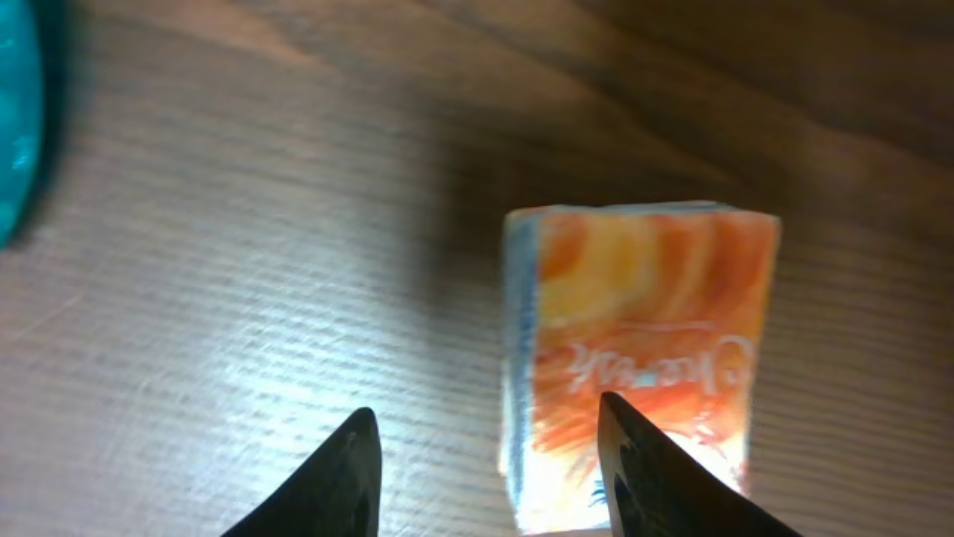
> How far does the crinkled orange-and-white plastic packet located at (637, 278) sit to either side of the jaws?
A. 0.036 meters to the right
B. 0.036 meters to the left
A
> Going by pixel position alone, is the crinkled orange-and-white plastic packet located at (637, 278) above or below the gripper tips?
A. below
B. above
B
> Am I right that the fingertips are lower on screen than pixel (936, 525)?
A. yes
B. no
B
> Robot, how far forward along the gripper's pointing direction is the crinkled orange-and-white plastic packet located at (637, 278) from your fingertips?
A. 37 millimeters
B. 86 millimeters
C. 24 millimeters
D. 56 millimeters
C
